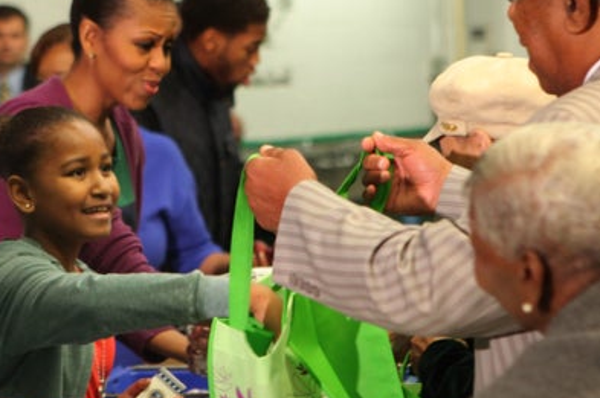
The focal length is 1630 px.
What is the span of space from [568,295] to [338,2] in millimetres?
9239

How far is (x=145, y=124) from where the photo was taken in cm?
482

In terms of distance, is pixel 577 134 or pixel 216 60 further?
pixel 216 60

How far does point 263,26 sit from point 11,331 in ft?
7.92

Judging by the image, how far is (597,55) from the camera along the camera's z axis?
7.54 ft

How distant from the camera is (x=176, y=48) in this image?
4.97 meters

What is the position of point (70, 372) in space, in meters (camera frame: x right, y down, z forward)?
(-0.41, 0.31, 2.91)

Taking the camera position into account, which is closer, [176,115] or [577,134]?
[577,134]

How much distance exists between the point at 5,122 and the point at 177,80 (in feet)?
5.66

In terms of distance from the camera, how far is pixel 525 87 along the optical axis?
116 inches

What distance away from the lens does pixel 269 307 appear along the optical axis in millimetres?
2572

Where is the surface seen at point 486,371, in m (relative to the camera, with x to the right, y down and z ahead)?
(0.27, 0.25, 2.37)

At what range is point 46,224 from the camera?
3.04 meters

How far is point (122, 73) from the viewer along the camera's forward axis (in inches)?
143

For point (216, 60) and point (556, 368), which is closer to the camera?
point (556, 368)

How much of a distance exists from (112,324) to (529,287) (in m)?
1.08

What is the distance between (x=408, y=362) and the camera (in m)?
3.13

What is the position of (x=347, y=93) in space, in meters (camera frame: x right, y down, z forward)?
(0.32, -0.71, 10.94)

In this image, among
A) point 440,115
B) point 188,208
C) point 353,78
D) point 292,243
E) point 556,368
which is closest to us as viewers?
point 556,368

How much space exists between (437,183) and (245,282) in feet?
1.33

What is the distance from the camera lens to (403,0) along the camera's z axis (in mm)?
11703

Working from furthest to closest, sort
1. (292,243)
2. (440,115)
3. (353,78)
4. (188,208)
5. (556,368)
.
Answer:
(353,78) > (188,208) > (440,115) > (292,243) > (556,368)

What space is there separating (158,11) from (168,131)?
3.79 ft
